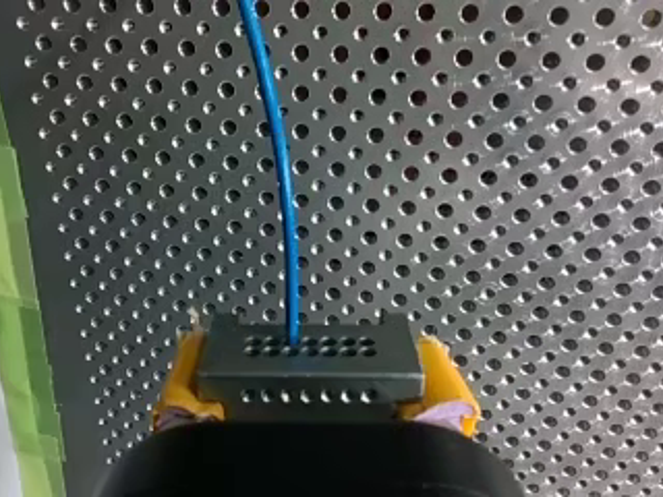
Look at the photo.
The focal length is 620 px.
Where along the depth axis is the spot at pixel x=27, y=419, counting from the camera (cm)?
46.9 cm or so.
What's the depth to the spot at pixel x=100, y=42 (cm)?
Around 32.9 cm.
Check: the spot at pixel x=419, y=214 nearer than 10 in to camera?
No.
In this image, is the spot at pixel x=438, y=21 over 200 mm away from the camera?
Yes.
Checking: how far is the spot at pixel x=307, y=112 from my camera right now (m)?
I'd estimate 0.331 m.
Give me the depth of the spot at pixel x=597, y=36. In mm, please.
Somewhere near 299 mm.
